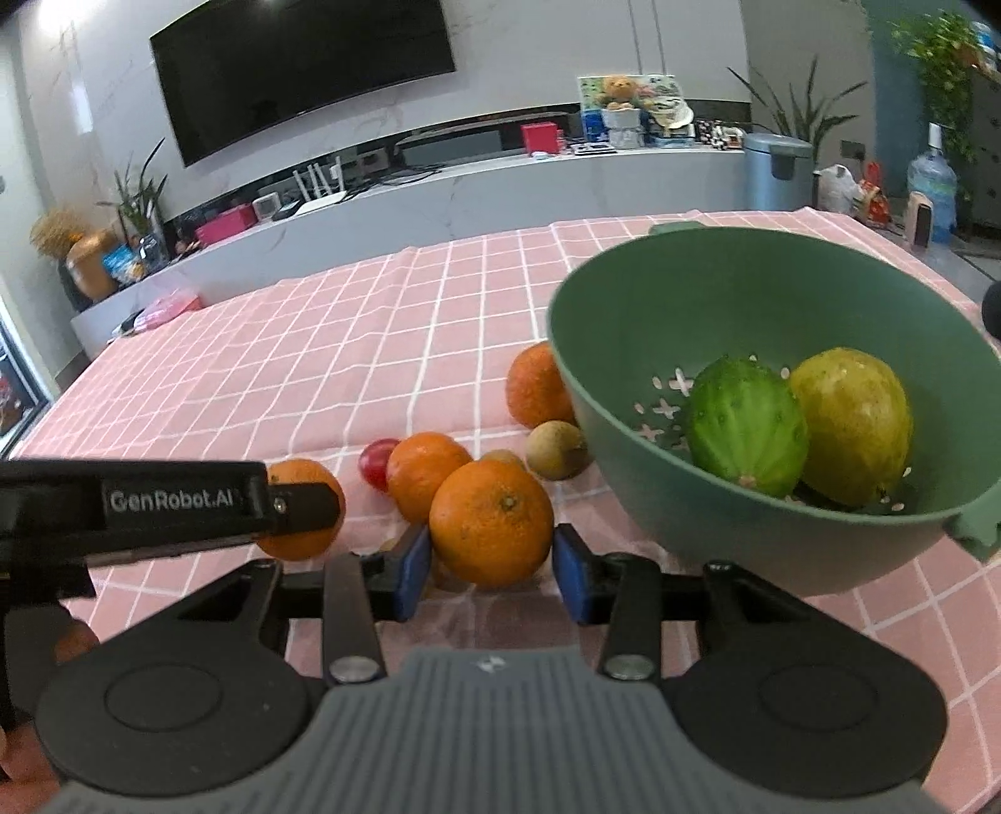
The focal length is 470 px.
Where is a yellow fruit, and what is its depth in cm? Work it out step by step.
Pixel: (557, 453)
Edge pixels: (547, 422), (564, 479)
Size in the image = sqrt((564 - 547)^2 + (479 - 422)^2) = 59 px
Real size ≈ 2.7 cm
Depth = focal length * real size / size in the image = 470 * 2.7 / 59 = 21.5 cm
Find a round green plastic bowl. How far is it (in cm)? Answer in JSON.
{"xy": [682, 298], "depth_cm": 23.0}
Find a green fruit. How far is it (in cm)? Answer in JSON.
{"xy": [856, 408], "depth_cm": 13.7}
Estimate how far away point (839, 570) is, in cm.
9.5
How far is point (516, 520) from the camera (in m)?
0.135
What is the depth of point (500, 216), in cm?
157.1
